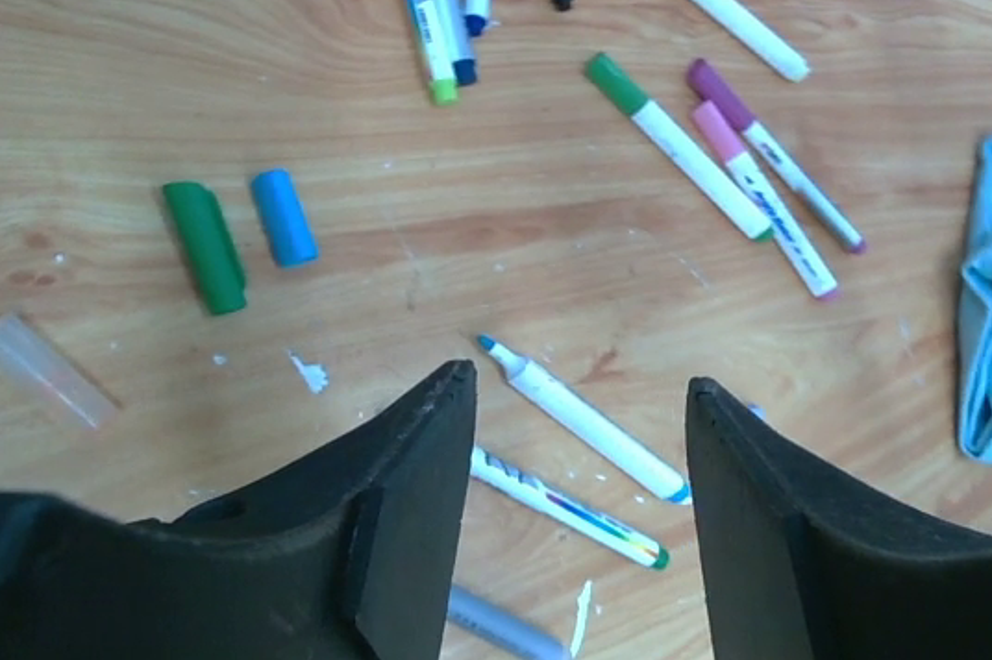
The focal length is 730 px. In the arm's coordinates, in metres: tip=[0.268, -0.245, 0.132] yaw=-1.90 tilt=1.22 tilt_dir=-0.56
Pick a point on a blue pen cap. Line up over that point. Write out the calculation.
Blue pen cap: at (280, 207)
Spot straight below the gripper: (390, 429)
Offset right in the picture ≈ -0.047 m
Offset up in the picture ≈ 0.066 m
Picture right, in the arm's axes = (cos(yaw), sin(yaw)) = (cos(-1.90), sin(-1.90)) = (-0.323, -0.946)
Picture up, in the arm's axes = (-sin(yaw), cos(yaw)) = (0.946, -0.323)
Move = offset right * picture right + offset up * picture up = -0.047 * (-0.323, -0.946) + 0.066 * (0.946, -0.323) = (0.078, 0.023) m
Goal = tip + move = (0.268, -0.245) + (0.078, 0.023) = (0.346, -0.222) m
Length of the move = sqrt(0.078^2 + 0.023^2) = 0.081 m
Already lined up (within 0.02 m)? 0.081 >= 0.02, so no
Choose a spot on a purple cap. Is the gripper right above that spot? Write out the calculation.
Purple cap: at (704, 78)
Spot straight below the gripper: (390, 429)
Offset right in the picture ≈ 0.132 m
Offset up in the picture ≈ 0.176 m
Picture right, in the arm's axes = (cos(yaw), sin(yaw)) = (cos(-1.90), sin(-1.90)) = (-0.323, -0.946)
Picture up, in the arm's axes = (-sin(yaw), cos(yaw)) = (0.946, -0.323)
Move = offset right * picture right + offset up * picture up = 0.132 * (-0.323, -0.946) + 0.176 * (0.946, -0.323) = (0.124, -0.182) m
Goal = tip + move = (0.268, -0.245) + (0.124, -0.182) = (0.392, -0.427) m
Length of the move = sqrt(0.124^2 + (-0.182)^2) = 0.220 m
Lined up (within 0.02 m)? 0.220 >= 0.02, so no
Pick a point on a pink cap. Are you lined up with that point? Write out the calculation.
Pink cap: at (724, 141)
Spot straight below the gripper: (390, 429)
Offset right in the picture ≈ 0.147 m
Offset up in the picture ≈ 0.148 m
Picture right, in the arm's axes = (cos(yaw), sin(yaw)) = (cos(-1.90), sin(-1.90)) = (-0.323, -0.946)
Picture up, in the arm's axes = (-sin(yaw), cos(yaw)) = (0.946, -0.323)
Move = offset right * picture right + offset up * picture up = 0.147 * (-0.323, -0.946) + 0.148 * (0.946, -0.323) = (0.093, -0.187) m
Goal = tip + move = (0.268, -0.245) + (0.093, -0.187) = (0.361, -0.432) m
Length of the move = sqrt(0.093^2 + (-0.187)^2) = 0.209 m
Lined up (within 0.02 m)? 0.209 >= 0.02, so no
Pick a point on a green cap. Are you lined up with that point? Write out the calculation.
Green cap: at (600, 69)
Spot straight below the gripper: (390, 429)
Offset right in the picture ≈ 0.073 m
Offset up in the picture ≈ 0.160 m
Picture right, in the arm's axes = (cos(yaw), sin(yaw)) = (cos(-1.90), sin(-1.90)) = (-0.323, -0.946)
Picture up, in the arm's axes = (-sin(yaw), cos(yaw)) = (0.946, -0.323)
Move = offset right * picture right + offset up * picture up = 0.073 * (-0.323, -0.946) + 0.160 * (0.946, -0.323) = (0.128, -0.121) m
Goal = tip + move = (0.268, -0.245) + (0.128, -0.121) = (0.396, -0.366) m
Length of the move = sqrt(0.128^2 + (-0.121)^2) = 0.176 m
Lined up (within 0.02 m)? 0.176 >= 0.02, so no
